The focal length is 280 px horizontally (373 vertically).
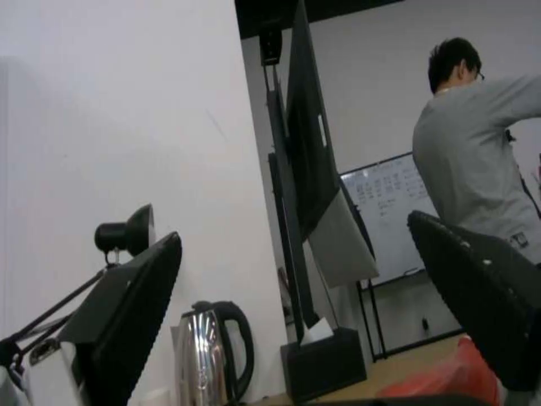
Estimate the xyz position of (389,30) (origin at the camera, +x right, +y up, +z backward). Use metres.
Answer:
(1.596, 1.745, -3.626)

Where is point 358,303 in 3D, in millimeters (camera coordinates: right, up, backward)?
(989, -822, -3033)

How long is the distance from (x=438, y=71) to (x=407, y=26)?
9.291ft

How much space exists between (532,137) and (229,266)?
3.777m

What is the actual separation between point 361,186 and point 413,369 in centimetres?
231.0

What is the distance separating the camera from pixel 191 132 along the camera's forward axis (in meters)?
0.931

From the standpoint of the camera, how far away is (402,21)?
143.26 inches

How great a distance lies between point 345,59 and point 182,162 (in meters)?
3.246

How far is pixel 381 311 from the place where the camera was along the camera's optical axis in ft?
9.872

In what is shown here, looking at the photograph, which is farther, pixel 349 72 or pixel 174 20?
pixel 349 72

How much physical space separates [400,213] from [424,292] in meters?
0.813

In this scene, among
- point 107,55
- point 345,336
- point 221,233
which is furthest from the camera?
point 107,55

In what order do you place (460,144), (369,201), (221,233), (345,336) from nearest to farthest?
(345,336)
(221,233)
(460,144)
(369,201)

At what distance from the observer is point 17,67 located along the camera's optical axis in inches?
38.93

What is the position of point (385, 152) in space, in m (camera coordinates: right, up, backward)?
(1.413, 0.479, -3.322)

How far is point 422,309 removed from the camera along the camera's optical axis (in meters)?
3.034

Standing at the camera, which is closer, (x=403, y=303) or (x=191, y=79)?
(x=191, y=79)

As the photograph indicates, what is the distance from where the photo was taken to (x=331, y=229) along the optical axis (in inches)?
76.16

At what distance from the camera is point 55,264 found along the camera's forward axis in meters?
0.864

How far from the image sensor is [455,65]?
127.3cm

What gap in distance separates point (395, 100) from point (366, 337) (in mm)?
2190

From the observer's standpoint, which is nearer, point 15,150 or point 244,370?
point 244,370

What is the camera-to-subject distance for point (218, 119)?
936 mm
